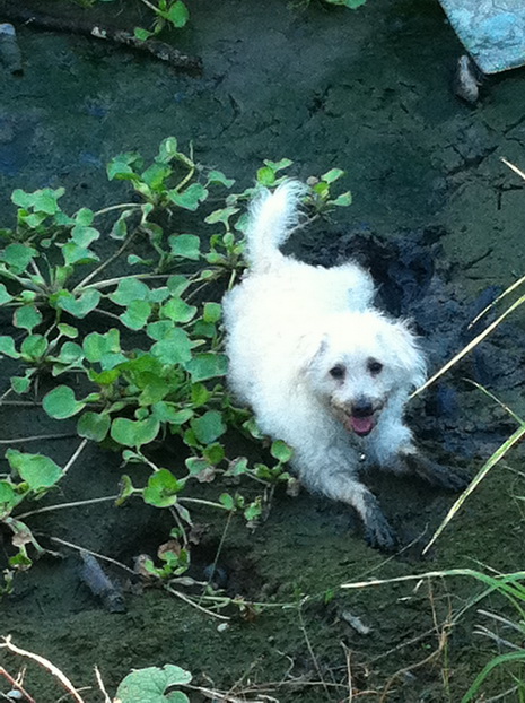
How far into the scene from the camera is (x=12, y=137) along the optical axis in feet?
17.8

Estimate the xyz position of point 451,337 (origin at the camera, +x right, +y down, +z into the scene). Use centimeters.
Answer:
(73, -5, 462)

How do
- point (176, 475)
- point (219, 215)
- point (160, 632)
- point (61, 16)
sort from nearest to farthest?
point (160, 632)
point (176, 475)
point (219, 215)
point (61, 16)

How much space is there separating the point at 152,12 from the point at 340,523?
3167 millimetres

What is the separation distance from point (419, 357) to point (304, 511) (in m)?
0.67

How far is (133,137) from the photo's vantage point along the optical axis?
5500 mm

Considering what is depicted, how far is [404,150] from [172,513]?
2.35 meters

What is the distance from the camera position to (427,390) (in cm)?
441

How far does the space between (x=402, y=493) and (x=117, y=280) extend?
1395 mm

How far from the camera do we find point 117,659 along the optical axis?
332 centimetres

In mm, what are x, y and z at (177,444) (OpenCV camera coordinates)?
(-298, 327, 4184)

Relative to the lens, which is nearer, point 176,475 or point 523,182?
point 176,475

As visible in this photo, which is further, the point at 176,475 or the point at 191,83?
the point at 191,83

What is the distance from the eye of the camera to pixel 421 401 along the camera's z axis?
14.5 feet

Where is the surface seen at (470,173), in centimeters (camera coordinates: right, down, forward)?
(93, -80, 536)

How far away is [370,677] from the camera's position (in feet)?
10.5

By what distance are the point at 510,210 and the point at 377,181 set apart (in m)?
0.61

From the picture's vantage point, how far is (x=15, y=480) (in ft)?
12.8

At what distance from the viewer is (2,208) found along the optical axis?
5059 millimetres

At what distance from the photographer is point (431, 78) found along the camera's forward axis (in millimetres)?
5762

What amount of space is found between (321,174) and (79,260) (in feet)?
4.31

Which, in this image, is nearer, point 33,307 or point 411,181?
point 33,307

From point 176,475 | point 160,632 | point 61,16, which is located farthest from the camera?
point 61,16
